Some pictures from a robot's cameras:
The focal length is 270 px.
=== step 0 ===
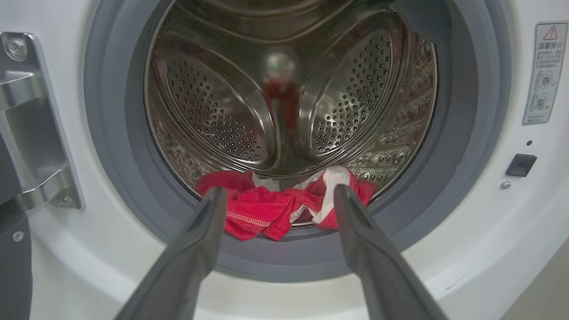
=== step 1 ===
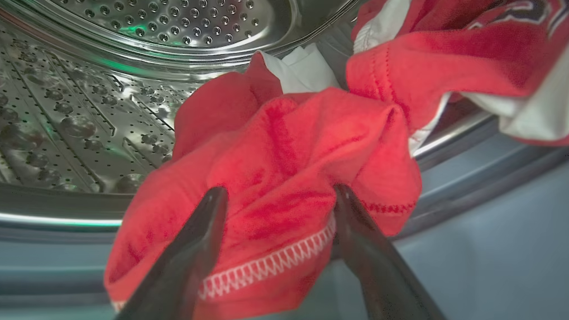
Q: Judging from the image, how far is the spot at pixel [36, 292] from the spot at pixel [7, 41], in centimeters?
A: 30.8 centimeters.
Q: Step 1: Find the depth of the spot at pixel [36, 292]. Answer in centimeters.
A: 10.4 centimeters.
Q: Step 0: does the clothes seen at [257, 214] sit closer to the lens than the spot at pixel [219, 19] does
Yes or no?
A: Yes.
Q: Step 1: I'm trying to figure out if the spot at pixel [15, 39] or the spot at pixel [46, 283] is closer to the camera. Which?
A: The spot at pixel [46, 283].
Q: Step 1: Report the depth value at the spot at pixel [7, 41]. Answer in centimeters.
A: 26.8 centimeters.
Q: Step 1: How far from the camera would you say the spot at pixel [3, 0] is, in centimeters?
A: 26.1 centimeters.
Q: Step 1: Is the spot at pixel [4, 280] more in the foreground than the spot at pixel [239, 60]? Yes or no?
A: Yes.
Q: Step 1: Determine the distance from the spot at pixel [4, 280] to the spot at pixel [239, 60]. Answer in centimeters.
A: 30.5 centimeters.
